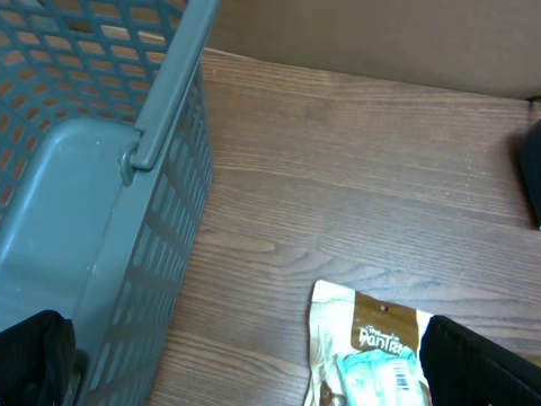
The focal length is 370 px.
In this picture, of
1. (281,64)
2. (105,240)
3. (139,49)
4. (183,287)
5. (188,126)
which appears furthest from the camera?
(281,64)

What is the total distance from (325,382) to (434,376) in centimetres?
30.0

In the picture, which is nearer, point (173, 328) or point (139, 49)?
point (139, 49)

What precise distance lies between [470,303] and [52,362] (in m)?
0.43

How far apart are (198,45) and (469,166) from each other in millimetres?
396

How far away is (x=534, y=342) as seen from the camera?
0.40 m

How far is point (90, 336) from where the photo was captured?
5.40 inches

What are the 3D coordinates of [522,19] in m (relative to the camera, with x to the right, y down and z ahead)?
(0.258, -0.189, 0.396)

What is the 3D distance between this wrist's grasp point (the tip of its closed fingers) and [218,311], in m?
0.33

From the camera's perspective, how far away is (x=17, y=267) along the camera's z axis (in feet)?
1.33

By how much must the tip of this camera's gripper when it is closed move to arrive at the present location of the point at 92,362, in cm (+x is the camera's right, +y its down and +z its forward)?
(-5.9, 2.7, 4.0)

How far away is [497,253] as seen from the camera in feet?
1.41

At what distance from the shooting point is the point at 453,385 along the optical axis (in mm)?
86

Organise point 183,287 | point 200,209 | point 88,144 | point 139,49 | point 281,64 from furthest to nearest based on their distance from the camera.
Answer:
1. point 281,64
2. point 88,144
3. point 183,287
4. point 200,209
5. point 139,49

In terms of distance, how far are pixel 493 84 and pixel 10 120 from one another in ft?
1.90

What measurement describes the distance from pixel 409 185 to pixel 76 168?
42.0 centimetres

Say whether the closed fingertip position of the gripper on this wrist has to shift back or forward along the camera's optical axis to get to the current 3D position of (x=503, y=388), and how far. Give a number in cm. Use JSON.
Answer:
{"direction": "back", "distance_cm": 2.3}

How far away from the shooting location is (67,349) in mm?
92

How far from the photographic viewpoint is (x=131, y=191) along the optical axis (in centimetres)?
16.2

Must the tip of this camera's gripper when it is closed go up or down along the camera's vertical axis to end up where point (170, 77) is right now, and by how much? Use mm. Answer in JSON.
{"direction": "up", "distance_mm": 97}

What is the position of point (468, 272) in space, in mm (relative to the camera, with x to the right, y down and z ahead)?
(219, 77, 423)

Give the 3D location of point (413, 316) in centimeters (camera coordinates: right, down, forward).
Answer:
(15.1, 12.1, 40.2)

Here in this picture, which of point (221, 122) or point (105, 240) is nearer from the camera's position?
point (105, 240)

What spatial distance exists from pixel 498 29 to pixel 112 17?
0.39 m

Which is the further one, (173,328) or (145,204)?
(173,328)

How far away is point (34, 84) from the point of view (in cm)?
39.1

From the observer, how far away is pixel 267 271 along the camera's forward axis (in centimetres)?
42.7
